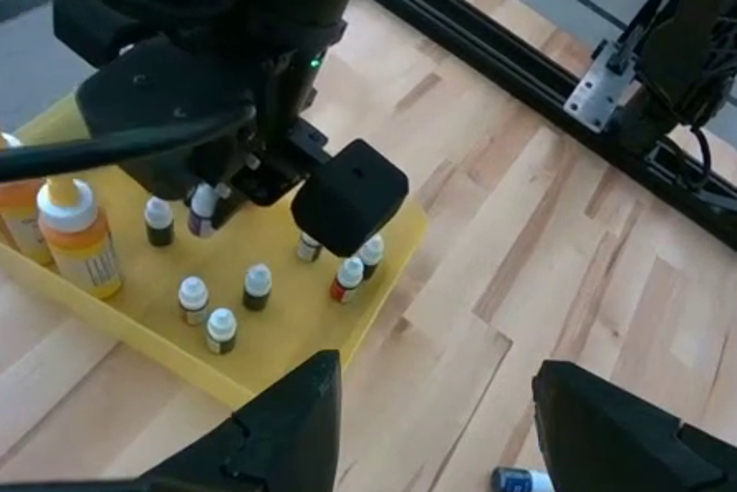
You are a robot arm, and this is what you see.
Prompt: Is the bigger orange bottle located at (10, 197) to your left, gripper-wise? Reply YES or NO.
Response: YES.

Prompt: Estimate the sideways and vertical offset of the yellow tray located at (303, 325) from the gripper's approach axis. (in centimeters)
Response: 7.9 centimeters left / 11.0 centimeters down.

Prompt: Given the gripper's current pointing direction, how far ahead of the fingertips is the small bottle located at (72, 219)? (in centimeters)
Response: ~18.3 centimeters.

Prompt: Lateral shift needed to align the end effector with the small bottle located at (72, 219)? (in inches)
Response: 7.3 inches left.

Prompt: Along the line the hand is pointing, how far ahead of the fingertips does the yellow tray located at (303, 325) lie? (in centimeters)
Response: ~26.8 centimeters.

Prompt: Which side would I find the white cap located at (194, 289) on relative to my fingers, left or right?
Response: Left.

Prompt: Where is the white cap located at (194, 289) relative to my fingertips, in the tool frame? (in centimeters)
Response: 13.9 centimeters left / 6.4 centimeters down / 22.2 centimeters forward.

